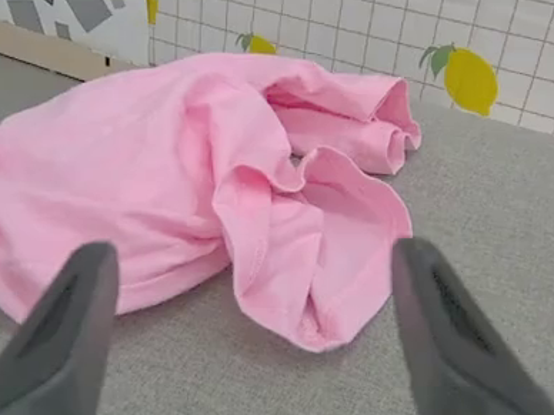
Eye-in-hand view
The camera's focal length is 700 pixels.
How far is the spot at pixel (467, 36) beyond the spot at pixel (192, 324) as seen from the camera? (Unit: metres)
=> 0.688
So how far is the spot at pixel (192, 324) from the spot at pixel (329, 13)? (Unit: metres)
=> 0.842
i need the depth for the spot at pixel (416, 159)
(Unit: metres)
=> 0.442
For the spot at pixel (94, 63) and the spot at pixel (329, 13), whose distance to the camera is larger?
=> spot at pixel (94, 63)
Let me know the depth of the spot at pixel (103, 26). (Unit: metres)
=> 1.259
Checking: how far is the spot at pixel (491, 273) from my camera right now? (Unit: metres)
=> 0.343
